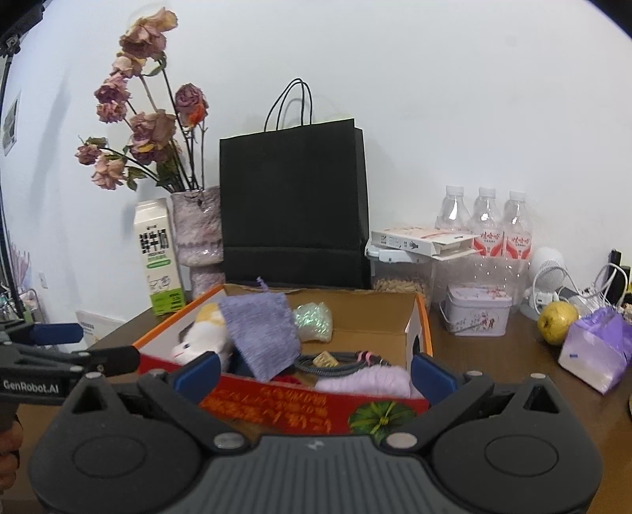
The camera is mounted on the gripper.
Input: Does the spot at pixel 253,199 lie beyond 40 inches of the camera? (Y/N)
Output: N
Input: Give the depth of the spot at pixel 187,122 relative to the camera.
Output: 15.2 inches
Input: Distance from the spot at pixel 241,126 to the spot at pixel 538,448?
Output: 25.6 inches
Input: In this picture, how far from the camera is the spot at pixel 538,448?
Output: 1.7 inches
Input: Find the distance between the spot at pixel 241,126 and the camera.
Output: 21.1 inches
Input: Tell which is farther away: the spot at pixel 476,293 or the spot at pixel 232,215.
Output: the spot at pixel 232,215
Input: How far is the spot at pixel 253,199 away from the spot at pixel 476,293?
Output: 15.5 inches
